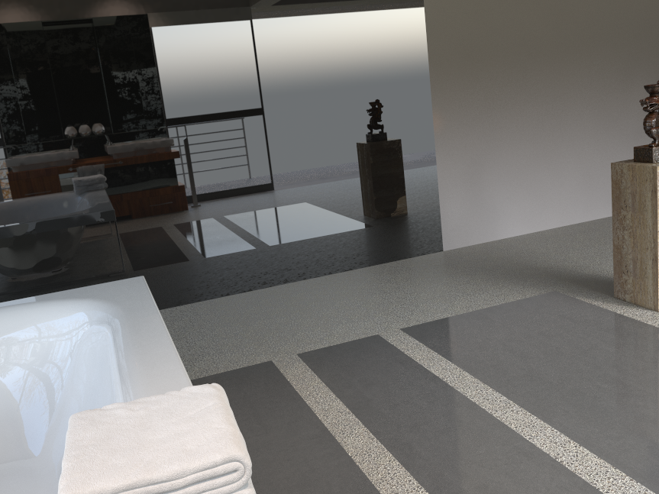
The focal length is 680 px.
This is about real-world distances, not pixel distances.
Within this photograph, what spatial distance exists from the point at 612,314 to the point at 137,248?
8.69 feet

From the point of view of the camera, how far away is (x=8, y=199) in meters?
3.77

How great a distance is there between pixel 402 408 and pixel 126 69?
8.30 ft

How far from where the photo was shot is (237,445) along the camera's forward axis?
1.14 metres

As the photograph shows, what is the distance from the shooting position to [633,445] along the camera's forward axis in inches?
84.0

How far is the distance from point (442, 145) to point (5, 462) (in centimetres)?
329

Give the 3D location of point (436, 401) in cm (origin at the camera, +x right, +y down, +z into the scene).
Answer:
(41, 59, 257)

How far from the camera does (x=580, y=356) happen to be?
2816 millimetres

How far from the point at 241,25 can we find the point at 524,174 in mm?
2282

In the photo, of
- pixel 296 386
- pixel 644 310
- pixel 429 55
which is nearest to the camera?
pixel 296 386

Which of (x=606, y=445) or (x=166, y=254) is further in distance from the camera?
(x=166, y=254)

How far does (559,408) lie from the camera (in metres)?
2.42

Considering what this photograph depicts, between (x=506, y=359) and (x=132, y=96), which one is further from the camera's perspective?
(x=132, y=96)

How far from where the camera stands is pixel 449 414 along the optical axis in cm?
246

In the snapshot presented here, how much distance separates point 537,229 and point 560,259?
83 centimetres

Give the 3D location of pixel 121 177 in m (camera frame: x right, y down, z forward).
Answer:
(-1.21, -0.41, 3.95)

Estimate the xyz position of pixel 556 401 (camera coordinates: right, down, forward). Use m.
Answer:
(0.83, 0.56, 2.47)

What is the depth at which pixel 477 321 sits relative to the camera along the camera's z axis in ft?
11.0

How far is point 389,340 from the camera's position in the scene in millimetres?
3246

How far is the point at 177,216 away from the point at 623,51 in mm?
3510

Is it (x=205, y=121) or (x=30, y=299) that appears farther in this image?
(x=205, y=121)

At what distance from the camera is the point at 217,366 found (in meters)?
3.18

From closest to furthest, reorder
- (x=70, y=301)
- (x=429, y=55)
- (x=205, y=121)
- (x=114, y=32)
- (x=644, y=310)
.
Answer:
1. (x=70, y=301)
2. (x=644, y=310)
3. (x=114, y=32)
4. (x=205, y=121)
5. (x=429, y=55)
